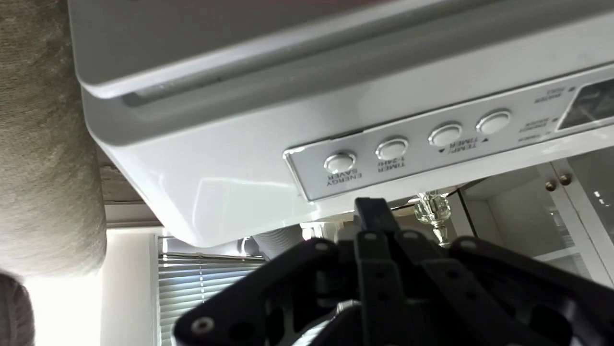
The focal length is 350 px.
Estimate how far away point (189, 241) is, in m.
0.22
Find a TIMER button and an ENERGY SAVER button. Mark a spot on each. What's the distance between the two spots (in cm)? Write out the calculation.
TIMER button: pixel (391, 149), depth ≈ 16.7 cm
ENERGY SAVER button: pixel (340, 164), depth ≈ 17.1 cm
Difference across the image ≈ 2.5 cm
Depth difference = 17.1 - 16.7 = 0.4 cm
Straight-line distance = √(difference across the image² + depth difference²) = √(2.5² + 0.4²) = 2.5 cm
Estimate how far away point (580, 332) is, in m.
0.09
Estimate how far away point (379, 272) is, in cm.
9.9
